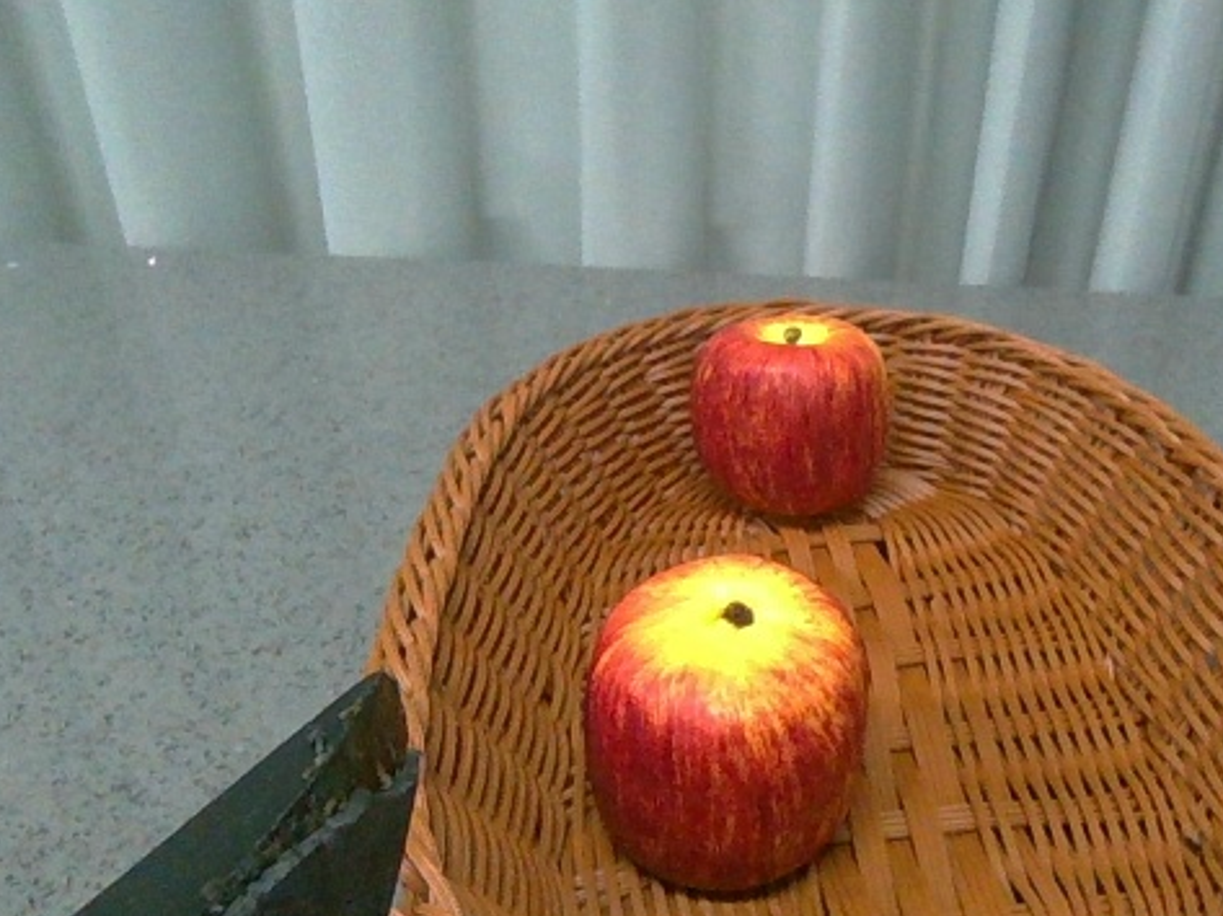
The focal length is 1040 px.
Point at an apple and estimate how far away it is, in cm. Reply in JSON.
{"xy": [730, 679], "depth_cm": 22.1}
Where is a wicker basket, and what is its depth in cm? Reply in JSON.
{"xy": [1051, 891], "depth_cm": 24.5}
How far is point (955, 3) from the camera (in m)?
0.609
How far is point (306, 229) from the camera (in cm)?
70.1
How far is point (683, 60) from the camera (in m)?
0.604
